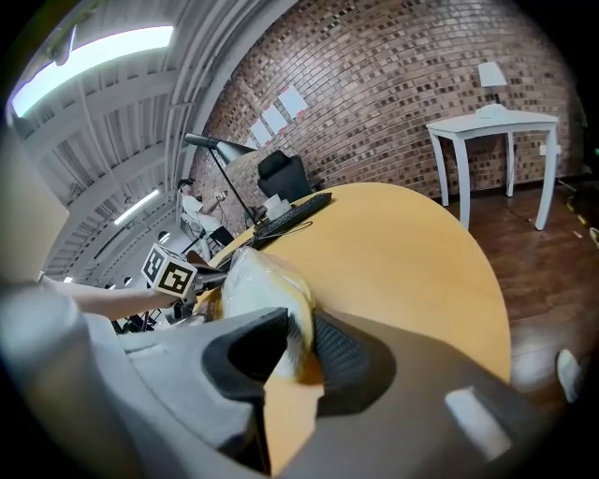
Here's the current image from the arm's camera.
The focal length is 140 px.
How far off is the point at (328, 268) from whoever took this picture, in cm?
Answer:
about 19.1 centimeters
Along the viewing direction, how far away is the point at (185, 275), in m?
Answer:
about 0.214 meters
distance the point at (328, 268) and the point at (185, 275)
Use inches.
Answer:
about 10.0 inches
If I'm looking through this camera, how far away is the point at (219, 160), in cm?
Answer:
about 207.3 centimeters
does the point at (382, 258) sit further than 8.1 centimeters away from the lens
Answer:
yes
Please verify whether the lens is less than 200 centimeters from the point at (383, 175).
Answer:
yes
